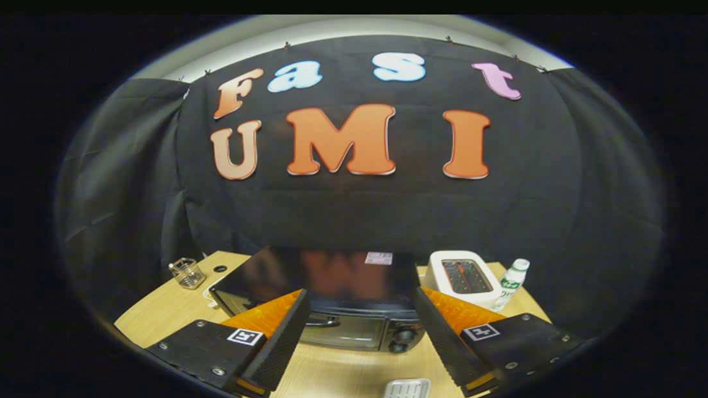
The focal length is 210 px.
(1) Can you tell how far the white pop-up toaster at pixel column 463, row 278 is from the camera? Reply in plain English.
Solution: Relative to the camera, the white pop-up toaster at pixel column 463, row 278 sits at a depth of 0.363 m.
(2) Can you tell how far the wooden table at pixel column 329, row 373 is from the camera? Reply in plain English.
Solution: Relative to the camera, the wooden table at pixel column 329, row 373 sits at a depth of 0.251 m.
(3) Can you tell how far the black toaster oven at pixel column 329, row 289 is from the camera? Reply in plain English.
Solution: Relative to the camera, the black toaster oven at pixel column 329, row 289 sits at a depth of 0.317 m.
